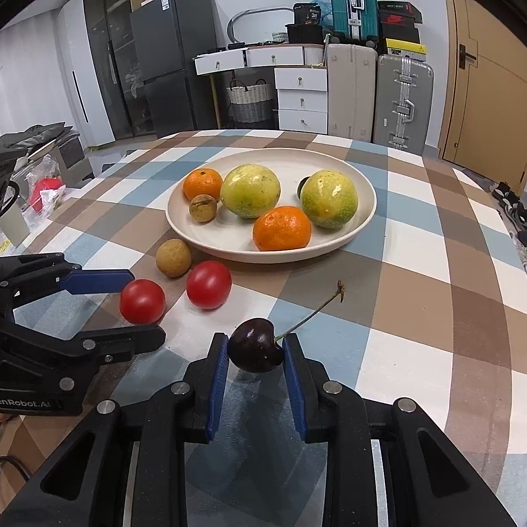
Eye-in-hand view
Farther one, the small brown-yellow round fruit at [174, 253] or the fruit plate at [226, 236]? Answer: Looks like the fruit plate.
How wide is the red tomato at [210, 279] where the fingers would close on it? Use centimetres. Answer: The red tomato at [210, 279]: about 3.1 cm.
